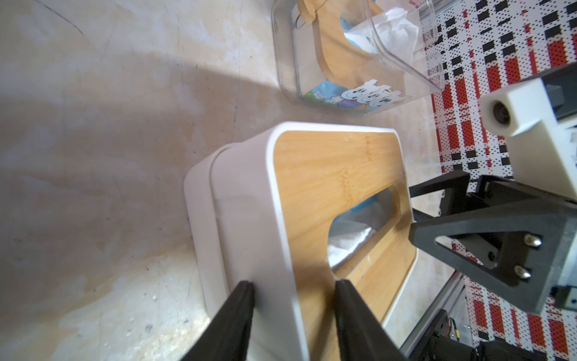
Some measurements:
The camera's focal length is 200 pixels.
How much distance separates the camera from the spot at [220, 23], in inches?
~7.1 in
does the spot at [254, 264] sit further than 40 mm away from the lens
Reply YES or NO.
YES
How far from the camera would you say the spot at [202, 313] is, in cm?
~14.9 cm
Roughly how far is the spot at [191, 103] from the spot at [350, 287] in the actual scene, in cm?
~16.1 cm
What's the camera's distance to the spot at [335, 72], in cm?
~17.9 cm
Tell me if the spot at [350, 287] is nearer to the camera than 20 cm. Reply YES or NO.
YES
